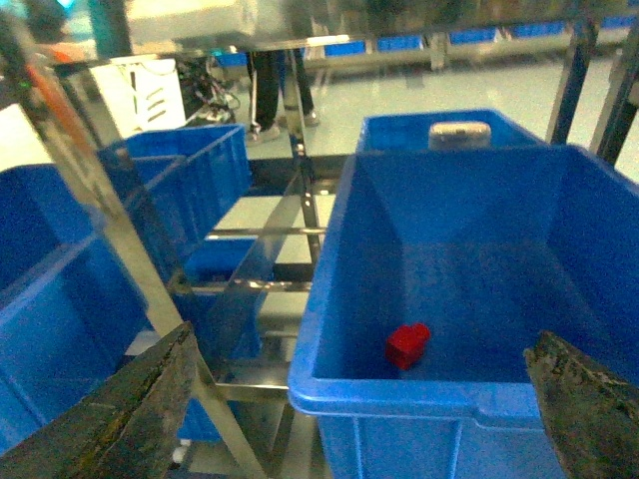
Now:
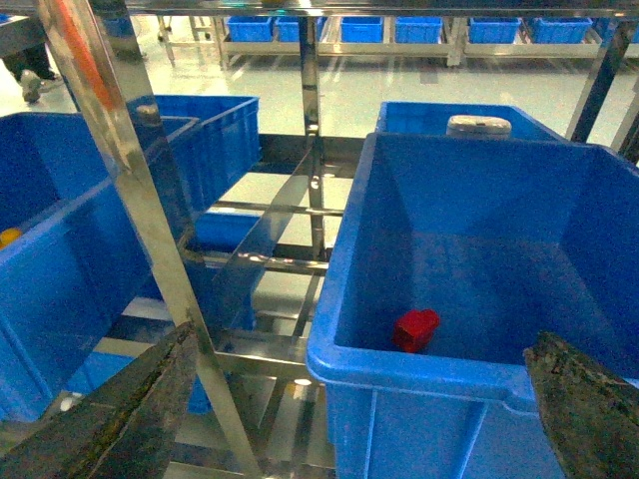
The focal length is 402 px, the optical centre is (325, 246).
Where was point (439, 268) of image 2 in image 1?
[430, 280]
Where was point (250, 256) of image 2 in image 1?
[247, 282]
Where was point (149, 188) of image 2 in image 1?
[132, 235]
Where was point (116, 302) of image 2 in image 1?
[117, 343]
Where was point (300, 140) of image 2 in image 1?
[288, 162]
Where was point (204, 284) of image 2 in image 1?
[201, 318]
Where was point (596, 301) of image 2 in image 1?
[585, 298]
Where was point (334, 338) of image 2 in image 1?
[313, 371]
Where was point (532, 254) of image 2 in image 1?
[521, 256]
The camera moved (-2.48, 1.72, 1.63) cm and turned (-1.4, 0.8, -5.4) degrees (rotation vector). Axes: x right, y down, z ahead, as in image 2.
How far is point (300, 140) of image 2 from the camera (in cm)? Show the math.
In image 1: (288, 162)
Lens distortion: small
Corrected for the turn = (288, 162) rotated by (1.4, -0.8, 5.4) degrees = (291, 148)
Disparity in x = 291 - 300 = -9 px, too small to triangulate
Estimated depth ~ 109.6 cm
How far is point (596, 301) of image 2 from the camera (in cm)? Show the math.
In image 1: (585, 298)
Lens distortion: small
Corrected for the turn = (585, 298) rotated by (1.4, -0.8, 5.4) degrees = (571, 311)
Disparity in x = 571 - 596 = -25 px
Pixels from centre = 571 - 325 = 246 px
Depth = (focal length * move right - pixels from centre * move ahead) / disparity = (402 * (-2.48) - 246 * 1.63) / (-25) = (-996.96 - 400.98) / (-25) = -1397.94 / (-25) = 55.9 cm
